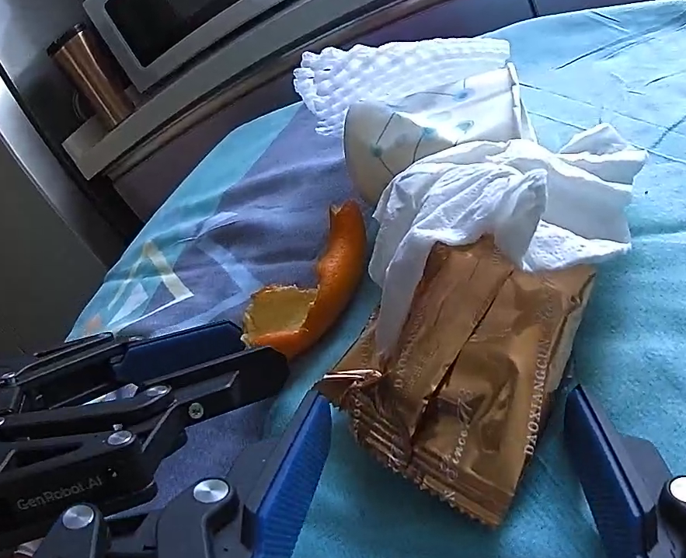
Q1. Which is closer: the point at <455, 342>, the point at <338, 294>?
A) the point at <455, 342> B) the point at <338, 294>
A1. A)

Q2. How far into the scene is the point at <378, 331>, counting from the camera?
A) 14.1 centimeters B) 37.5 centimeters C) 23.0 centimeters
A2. A)

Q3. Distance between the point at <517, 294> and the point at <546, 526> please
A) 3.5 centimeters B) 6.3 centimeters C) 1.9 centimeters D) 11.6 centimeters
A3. B)

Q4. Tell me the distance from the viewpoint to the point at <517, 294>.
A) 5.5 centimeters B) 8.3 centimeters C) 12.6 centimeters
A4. C)

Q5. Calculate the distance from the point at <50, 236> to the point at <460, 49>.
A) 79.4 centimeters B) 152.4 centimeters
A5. A)

